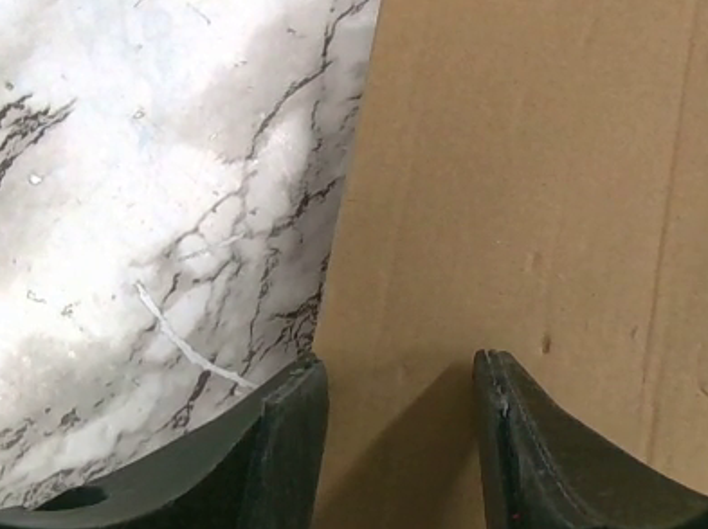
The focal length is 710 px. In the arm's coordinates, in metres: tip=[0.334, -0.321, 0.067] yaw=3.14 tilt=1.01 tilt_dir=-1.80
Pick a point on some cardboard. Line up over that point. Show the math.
Cardboard: at (653, 171)
Going straight down, the gripper lands at: (396, 366)
Offset right in the image ≈ 0.054 m
Offset up in the image ≈ 0.042 m
Image right, in the arm's axes = (cos(yaw), sin(yaw)) = (cos(3.14), sin(3.14)) = (-1.000, 0.002)
Image up, in the arm's axes = (-sin(yaw), cos(yaw)) = (-0.002, -1.000)
Move = offset right × image right + offset up × image up = 0.054 × (-1.000, 0.002) + 0.042 × (-0.002, -1.000) = (-0.054, -0.042) m
Goal = tip + move = (0.334, -0.321) + (-0.054, -0.042) = (0.280, -0.363) m
Length of the move = √((-0.054)² + (-0.042)²) = 0.068 m
Lined up to begin with (within 0.02 m)? 0.068 ≥ 0.02, so no
